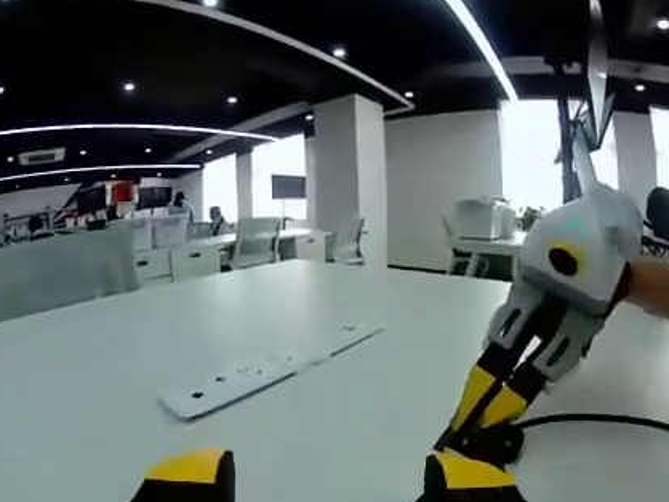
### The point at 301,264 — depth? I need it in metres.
Estimated at 1.06 m.

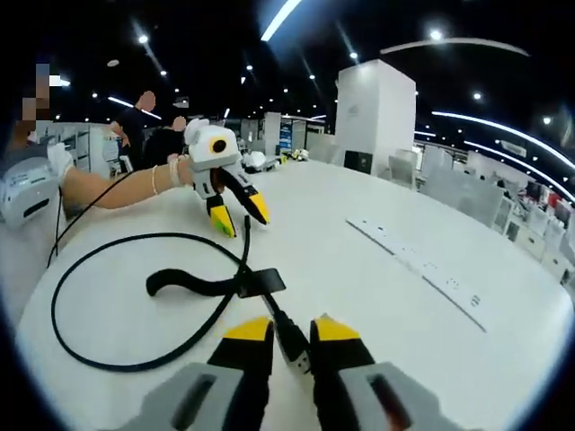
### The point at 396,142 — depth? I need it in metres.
Estimated at 2.47 m.

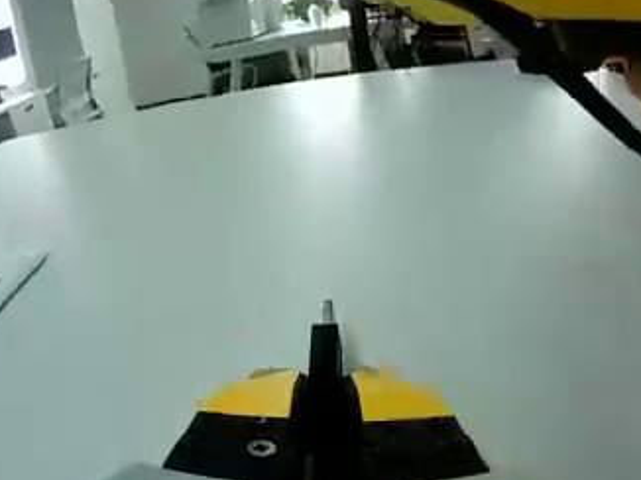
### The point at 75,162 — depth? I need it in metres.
Estimated at 0.42 m.

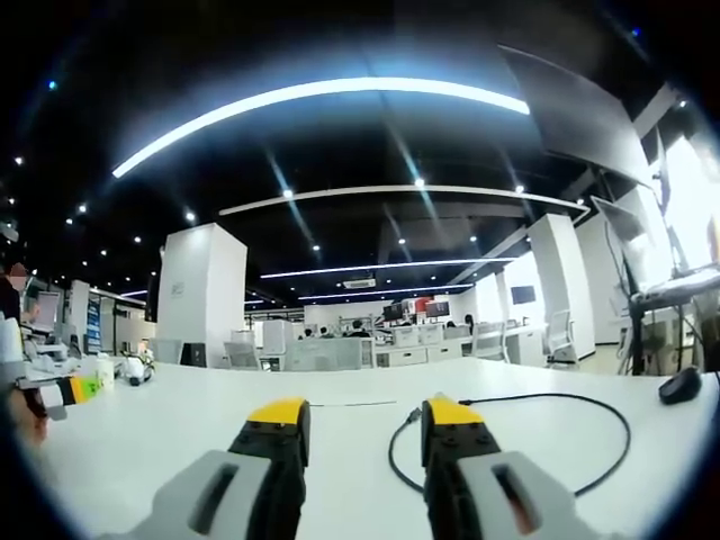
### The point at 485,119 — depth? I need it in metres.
Estimated at 1.87 m.

